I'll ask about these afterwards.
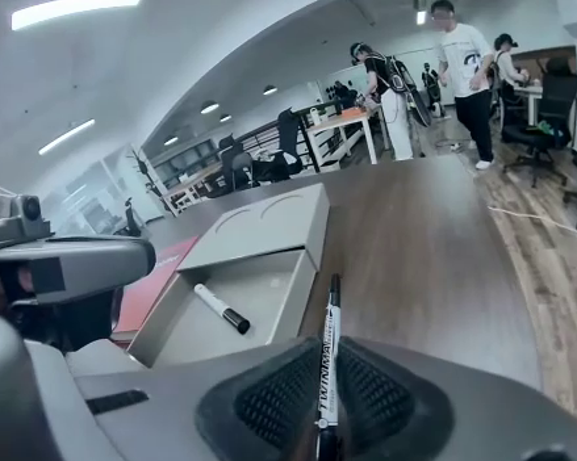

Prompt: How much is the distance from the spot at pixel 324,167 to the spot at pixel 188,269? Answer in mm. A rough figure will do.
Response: It's about 2276 mm.

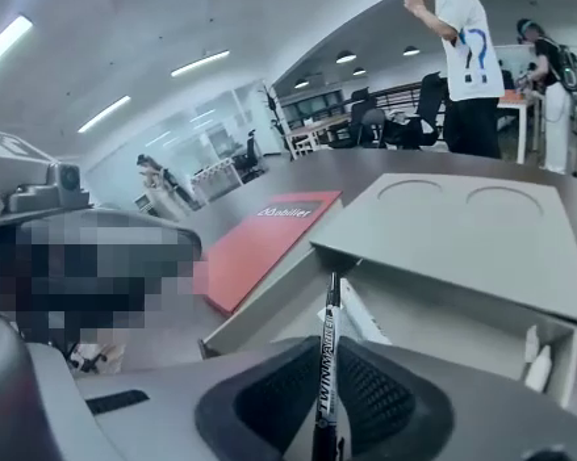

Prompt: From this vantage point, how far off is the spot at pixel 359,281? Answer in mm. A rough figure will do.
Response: I'd say 181 mm.

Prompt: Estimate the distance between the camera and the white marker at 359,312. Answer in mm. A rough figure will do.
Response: That's 141 mm.

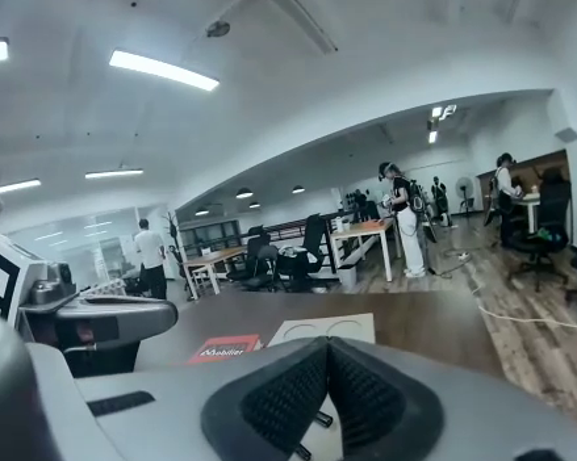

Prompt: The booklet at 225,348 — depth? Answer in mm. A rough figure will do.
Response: I'd estimate 444 mm.

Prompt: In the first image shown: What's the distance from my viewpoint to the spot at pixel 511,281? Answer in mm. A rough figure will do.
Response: The camera is 105 mm from the spot at pixel 511,281.

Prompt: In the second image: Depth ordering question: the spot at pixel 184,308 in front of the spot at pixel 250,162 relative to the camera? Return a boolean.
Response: True

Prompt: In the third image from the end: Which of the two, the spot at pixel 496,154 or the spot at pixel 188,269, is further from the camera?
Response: The spot at pixel 496,154 is deeper.

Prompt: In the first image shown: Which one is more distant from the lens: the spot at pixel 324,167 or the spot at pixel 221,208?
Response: The spot at pixel 324,167 is further away.

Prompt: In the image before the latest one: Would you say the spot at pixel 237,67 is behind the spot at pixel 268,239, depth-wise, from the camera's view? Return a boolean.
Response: True

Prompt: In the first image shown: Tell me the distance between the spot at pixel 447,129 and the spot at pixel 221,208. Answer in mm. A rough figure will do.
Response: Just about 3897 mm.

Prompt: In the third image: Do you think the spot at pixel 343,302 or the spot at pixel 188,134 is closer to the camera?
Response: the spot at pixel 343,302

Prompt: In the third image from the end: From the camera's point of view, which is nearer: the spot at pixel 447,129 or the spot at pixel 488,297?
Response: Should be the spot at pixel 488,297.

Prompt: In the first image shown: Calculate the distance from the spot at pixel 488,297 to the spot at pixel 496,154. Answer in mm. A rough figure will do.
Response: Roughly 2676 mm.

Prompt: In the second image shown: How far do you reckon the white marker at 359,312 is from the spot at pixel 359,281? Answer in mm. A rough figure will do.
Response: 45 mm

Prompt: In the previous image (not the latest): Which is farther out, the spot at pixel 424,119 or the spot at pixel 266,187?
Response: My answer is the spot at pixel 424,119.

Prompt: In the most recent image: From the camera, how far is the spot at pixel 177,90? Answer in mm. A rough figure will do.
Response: Looks like 2659 mm.

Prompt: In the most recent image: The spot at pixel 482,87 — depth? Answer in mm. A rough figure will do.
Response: It's roughly 1214 mm from the lens.

